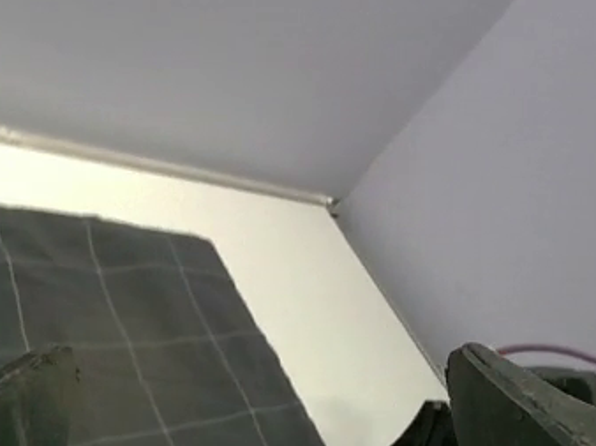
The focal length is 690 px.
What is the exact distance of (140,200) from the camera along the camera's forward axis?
79.1cm

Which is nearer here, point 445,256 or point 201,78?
point 201,78

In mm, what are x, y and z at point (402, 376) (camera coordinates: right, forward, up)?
(131, 856, -193)

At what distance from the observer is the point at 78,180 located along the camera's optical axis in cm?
74.7

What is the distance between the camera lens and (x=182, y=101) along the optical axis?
84.1cm

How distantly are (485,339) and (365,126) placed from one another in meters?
0.35

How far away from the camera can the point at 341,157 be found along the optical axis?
1062mm

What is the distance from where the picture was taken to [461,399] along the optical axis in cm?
14.0

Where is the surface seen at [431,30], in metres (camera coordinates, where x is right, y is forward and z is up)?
(0.178, 0.948, 0.256)

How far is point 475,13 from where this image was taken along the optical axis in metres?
0.96

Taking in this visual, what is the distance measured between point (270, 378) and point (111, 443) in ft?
0.68

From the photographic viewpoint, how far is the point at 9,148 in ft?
2.36

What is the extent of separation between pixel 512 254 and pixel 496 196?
84 millimetres

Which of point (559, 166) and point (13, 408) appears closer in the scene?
point (13, 408)

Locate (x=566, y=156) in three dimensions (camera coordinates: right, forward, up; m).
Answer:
(0.343, 0.892, 0.085)

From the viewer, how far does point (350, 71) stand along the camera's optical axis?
0.93 metres

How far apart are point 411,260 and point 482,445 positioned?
3.027ft

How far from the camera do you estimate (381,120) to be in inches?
40.99

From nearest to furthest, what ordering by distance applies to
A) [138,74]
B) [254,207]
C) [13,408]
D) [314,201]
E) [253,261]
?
[13,408] < [138,74] < [253,261] < [254,207] < [314,201]

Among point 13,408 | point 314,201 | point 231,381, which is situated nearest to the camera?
point 13,408

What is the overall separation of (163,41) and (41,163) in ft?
0.61

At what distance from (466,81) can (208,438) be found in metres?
0.65

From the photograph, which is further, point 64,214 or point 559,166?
point 559,166
